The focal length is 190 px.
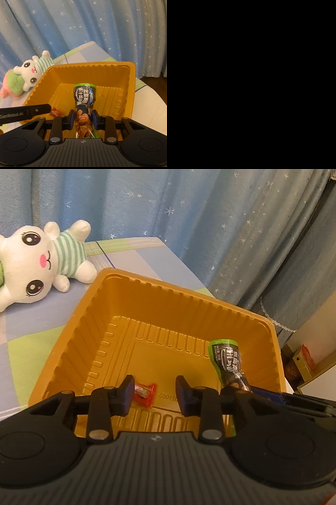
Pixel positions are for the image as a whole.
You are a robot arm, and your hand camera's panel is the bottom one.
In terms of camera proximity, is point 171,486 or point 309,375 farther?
point 309,375

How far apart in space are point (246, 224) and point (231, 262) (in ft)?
0.85

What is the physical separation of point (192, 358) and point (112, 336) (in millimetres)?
120

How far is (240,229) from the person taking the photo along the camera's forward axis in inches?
33.10

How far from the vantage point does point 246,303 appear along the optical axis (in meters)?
1.24

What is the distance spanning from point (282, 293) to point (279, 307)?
0.08m

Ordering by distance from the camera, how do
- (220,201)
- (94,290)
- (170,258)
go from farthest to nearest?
(220,201)
(170,258)
(94,290)

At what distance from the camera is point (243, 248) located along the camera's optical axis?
3.075 ft

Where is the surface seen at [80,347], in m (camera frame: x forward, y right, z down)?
(0.196, -0.096, 0.012)

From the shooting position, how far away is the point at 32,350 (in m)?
0.21

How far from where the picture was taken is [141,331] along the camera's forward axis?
0.924 ft

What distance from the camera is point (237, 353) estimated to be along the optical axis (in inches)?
8.26

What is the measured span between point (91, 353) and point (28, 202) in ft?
1.24

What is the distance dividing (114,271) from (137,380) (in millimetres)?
148

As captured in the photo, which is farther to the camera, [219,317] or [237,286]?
[237,286]

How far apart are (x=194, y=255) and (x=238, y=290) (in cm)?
52.9

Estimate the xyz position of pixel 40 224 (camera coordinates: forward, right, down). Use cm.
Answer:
(32.5, -29.9, -26.9)

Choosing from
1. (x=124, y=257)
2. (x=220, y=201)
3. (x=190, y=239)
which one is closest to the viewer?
(x=124, y=257)

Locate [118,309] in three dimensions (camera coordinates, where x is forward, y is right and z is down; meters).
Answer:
(0.279, -0.074, -0.041)

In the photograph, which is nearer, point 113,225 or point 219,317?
point 219,317

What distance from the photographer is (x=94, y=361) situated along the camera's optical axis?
9.20 inches

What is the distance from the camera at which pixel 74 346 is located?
0.18m

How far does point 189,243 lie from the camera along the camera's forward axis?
72.6 cm
